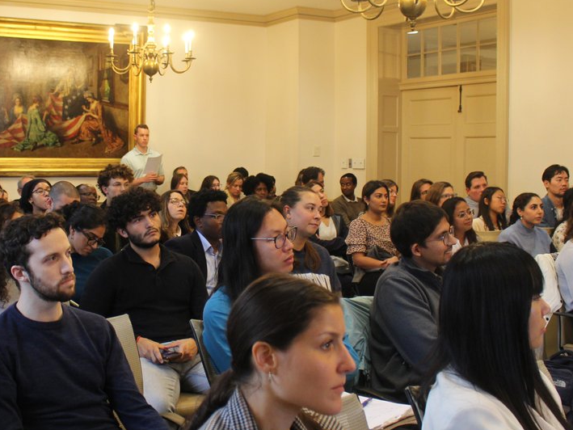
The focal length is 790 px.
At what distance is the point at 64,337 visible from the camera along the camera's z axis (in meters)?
2.48

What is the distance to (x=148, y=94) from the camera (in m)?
10.3

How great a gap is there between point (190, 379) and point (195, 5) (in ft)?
24.6

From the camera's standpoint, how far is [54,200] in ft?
19.9

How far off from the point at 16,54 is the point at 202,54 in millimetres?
2518

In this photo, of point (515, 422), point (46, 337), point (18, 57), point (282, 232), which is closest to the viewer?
point (515, 422)

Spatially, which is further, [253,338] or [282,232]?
[282,232]

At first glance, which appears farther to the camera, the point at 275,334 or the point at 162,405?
the point at 162,405

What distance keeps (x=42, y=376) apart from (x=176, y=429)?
0.72 meters

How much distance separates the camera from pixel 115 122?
10070 mm

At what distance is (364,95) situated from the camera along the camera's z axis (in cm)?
1027

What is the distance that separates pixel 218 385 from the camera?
1580 millimetres

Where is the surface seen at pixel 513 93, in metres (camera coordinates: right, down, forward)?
(2.35, -1.27, 8.42)

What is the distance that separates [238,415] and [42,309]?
47.2 inches

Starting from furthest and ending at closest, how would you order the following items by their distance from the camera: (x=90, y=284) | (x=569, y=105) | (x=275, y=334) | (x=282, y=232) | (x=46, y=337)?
(x=569, y=105) > (x=90, y=284) > (x=282, y=232) > (x=46, y=337) > (x=275, y=334)

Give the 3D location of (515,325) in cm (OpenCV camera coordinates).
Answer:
(55, 27, 198)

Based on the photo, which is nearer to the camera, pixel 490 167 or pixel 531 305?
pixel 531 305

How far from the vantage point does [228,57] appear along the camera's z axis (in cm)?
1084

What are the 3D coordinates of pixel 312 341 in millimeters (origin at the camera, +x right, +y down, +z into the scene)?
(48, 243, 1541)

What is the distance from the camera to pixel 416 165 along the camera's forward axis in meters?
10.2

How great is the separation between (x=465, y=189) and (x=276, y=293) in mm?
8365

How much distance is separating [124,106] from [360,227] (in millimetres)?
5401

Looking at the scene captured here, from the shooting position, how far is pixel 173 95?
10.5 meters
